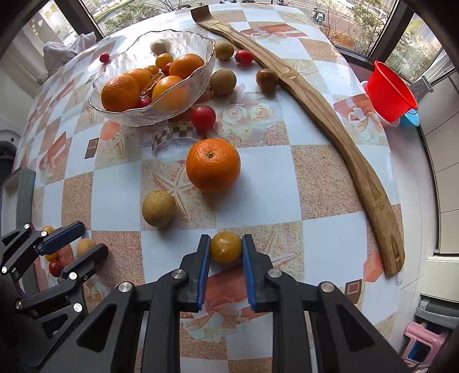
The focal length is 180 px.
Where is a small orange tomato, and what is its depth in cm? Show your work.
Pixel: (225, 244)
Edge pixels: (226, 231), (226, 263)
Span in the image = 263 − 231 = 32 px
Actual span ≈ 2.2 cm
Distance from the camera = focal length × actual span ÷ span in the image = 180 × 2.2 ÷ 32 = 12.4 cm
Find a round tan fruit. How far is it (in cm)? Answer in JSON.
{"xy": [158, 205], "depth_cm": 11.7}
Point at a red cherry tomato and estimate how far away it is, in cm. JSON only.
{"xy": [203, 115], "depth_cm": 13.2}
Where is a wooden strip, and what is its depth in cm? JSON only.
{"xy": [373, 196], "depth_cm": 11.3}
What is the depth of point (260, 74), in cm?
13.7
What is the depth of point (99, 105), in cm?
11.3
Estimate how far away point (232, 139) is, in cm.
14.4
